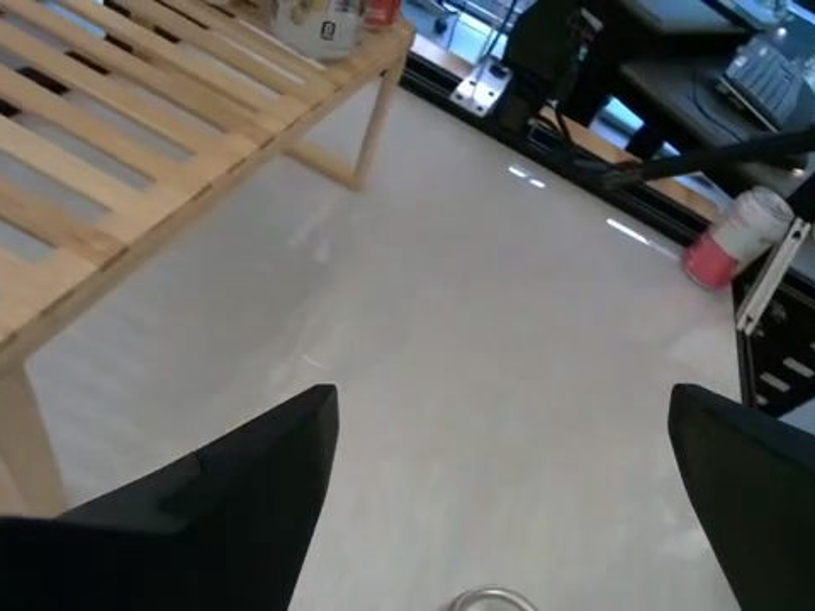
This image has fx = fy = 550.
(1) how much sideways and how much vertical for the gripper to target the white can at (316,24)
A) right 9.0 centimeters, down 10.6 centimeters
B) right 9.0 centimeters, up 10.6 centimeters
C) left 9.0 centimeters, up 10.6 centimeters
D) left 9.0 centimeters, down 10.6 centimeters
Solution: C
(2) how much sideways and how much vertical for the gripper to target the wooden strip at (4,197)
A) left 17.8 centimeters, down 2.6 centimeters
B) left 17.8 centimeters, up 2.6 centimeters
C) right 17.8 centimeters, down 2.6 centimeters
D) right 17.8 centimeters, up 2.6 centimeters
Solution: B
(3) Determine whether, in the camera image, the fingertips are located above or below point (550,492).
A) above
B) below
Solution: A
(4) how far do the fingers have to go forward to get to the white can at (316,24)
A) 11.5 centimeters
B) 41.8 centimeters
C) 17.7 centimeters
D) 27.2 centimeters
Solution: D
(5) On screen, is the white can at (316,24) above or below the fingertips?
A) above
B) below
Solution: A
